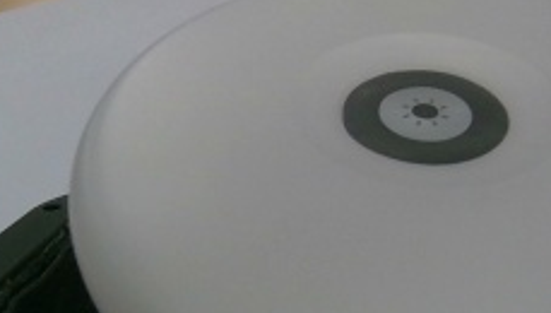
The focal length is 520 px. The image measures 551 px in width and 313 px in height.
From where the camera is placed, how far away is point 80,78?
0.311 m

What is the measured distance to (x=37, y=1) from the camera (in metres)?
0.428

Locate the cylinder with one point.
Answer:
(436, 232)

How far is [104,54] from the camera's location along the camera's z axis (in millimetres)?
330

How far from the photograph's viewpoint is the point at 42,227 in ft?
0.286

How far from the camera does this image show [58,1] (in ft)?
1.302

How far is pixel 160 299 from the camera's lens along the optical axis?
2.09 inches

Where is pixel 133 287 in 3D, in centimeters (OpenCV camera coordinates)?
(-1.5, 1.4, 5.5)

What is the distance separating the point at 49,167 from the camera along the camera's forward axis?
253mm

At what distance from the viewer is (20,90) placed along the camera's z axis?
1.011ft

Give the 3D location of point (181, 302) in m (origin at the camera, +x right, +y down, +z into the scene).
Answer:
(-0.009, 0.015, 0.052)
